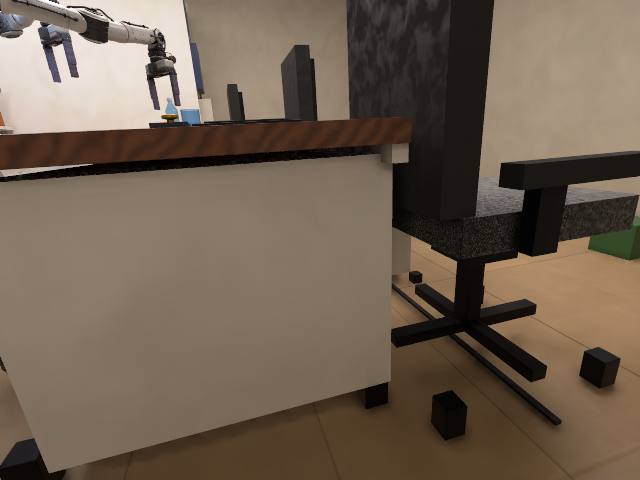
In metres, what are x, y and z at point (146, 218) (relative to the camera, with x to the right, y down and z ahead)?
(-0.331, -0.041, 0.614)

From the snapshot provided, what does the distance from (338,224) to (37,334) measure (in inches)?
24.86

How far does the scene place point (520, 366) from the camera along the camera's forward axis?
2.879 feet

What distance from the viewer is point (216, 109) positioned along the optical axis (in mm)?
5095

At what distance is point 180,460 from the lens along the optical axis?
0.80m

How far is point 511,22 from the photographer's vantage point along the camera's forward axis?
3.48 m

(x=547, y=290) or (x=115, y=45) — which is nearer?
(x=547, y=290)

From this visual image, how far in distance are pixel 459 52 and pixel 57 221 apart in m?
0.79

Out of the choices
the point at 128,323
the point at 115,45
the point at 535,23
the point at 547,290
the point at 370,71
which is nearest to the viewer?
the point at 128,323

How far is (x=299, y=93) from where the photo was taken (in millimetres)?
1967

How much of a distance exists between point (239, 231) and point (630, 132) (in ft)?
11.18

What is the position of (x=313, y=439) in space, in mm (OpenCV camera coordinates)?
(-17, 515, 830)

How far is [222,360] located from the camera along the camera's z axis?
0.74 m

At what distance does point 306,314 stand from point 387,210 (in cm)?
31.2

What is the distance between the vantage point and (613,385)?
0.94m

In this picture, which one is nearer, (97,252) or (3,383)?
(97,252)

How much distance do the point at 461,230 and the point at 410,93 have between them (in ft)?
1.05

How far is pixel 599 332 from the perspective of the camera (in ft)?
3.89

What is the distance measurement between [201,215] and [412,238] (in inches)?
77.98

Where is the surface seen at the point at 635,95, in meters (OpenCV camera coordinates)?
(2.488, -1.139, 2.537)

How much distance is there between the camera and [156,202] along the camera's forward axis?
61.2cm

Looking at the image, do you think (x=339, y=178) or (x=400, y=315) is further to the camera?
(x=400, y=315)

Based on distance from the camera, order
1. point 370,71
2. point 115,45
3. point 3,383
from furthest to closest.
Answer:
point 115,45 > point 3,383 > point 370,71
